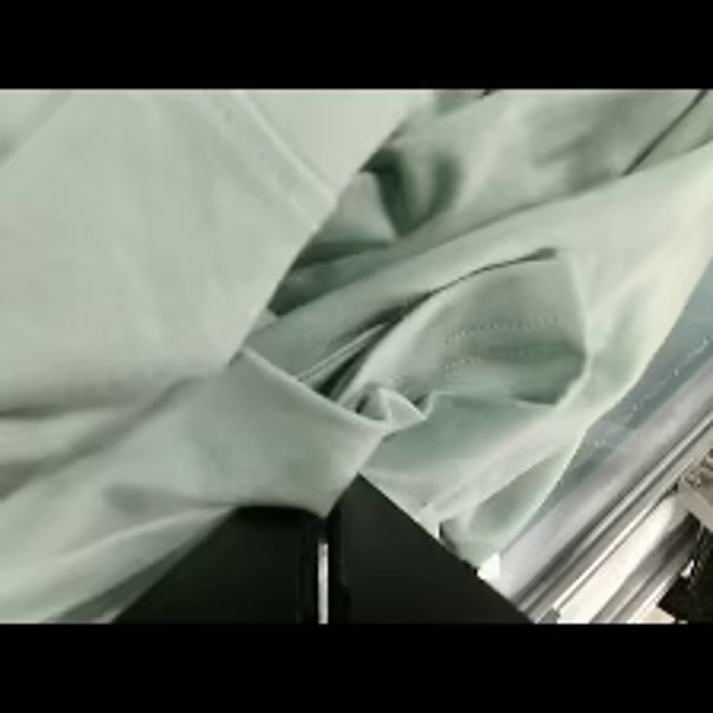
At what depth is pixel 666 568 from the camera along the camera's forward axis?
1.857ft

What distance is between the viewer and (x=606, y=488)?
0.45 metres

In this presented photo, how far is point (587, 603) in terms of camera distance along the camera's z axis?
19.10 inches

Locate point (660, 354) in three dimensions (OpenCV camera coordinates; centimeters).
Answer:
(18.1, -0.8, 42.2)

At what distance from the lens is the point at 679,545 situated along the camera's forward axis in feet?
1.85

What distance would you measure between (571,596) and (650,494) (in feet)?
0.27

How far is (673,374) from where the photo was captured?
444 millimetres

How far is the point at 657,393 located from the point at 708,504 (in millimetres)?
90

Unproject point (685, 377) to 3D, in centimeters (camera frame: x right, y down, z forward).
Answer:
(21.3, 0.5, 46.0)

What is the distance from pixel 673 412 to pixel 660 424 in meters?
0.01

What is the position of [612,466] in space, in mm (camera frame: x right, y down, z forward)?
(162, 56, 442)

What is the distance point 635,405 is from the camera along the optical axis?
1.399 ft

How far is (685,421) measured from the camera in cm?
48.6

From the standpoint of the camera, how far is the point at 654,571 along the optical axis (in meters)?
0.56

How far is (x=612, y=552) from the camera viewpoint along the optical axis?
0.47 meters

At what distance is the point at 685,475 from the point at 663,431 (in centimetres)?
3.6
